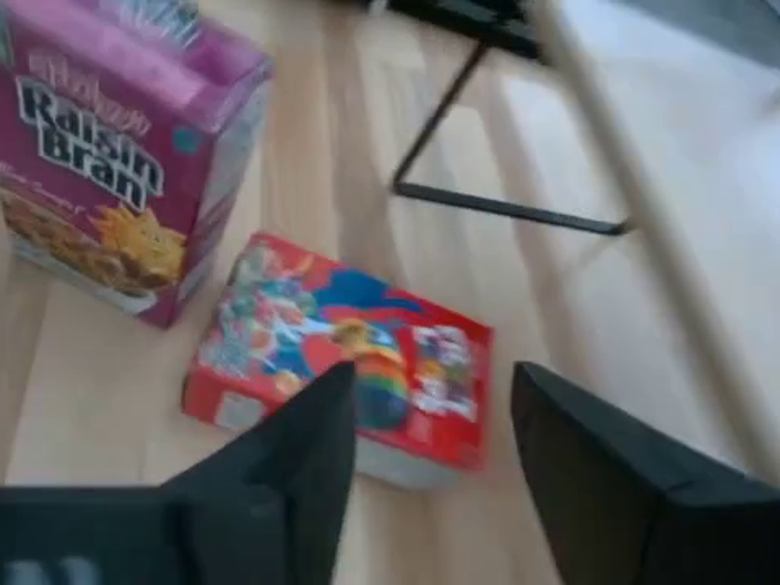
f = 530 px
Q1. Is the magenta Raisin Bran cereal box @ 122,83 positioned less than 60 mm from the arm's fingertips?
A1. no

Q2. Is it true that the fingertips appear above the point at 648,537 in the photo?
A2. yes

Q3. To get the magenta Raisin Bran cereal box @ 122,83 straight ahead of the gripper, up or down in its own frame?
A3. up

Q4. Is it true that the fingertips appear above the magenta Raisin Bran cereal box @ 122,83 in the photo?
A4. no

